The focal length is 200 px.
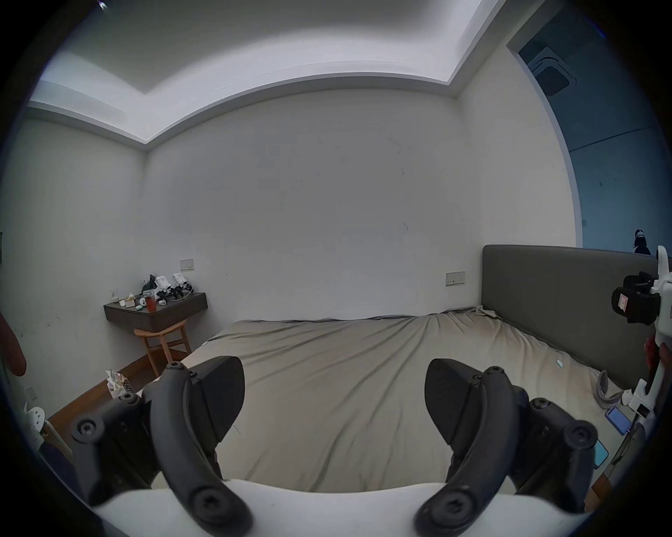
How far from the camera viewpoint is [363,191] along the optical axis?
1.305 m

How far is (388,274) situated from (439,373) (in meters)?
1.313

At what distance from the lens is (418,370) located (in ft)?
2.423

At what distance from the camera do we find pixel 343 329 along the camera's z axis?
1242 mm

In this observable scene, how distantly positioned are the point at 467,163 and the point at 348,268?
1288 mm

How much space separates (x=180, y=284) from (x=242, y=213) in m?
0.781

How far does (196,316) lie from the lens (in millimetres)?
1485

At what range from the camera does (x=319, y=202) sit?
1328mm

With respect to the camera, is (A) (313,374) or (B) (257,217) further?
(B) (257,217)

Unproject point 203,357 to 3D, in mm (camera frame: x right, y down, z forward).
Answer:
(-719, 480, 858)

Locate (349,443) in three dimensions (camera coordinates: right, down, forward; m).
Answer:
(0.038, 0.490, 0.416)

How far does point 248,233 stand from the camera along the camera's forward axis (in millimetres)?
1374

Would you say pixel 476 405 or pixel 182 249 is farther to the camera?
pixel 182 249

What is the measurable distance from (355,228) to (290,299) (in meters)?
0.687

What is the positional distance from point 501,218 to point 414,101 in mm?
1161

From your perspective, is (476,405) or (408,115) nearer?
(476,405)

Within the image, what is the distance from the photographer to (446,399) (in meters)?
0.073

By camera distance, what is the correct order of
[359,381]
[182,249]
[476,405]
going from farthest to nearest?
[182,249] → [359,381] → [476,405]

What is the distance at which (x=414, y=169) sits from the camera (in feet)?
4.146

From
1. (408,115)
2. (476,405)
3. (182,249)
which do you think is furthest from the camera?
(182,249)

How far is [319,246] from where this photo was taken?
1362 mm

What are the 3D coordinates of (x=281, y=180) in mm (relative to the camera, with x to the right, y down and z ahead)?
(-399, -643, 1320)

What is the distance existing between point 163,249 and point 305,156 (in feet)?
5.156
